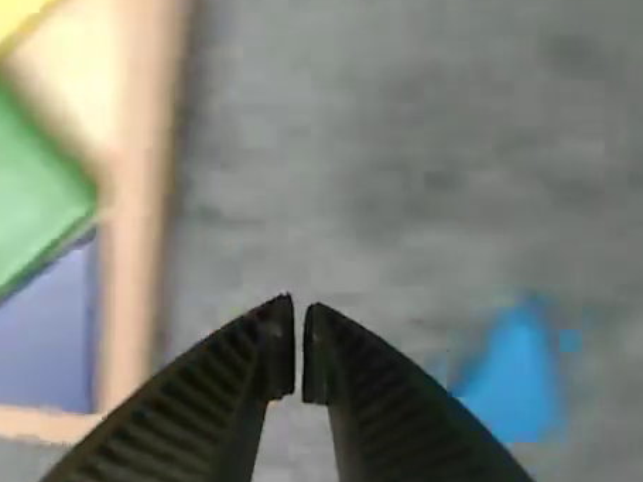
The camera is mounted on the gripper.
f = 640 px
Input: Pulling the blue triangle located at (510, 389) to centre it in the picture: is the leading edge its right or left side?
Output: left
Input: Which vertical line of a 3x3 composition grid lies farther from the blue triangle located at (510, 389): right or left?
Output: left
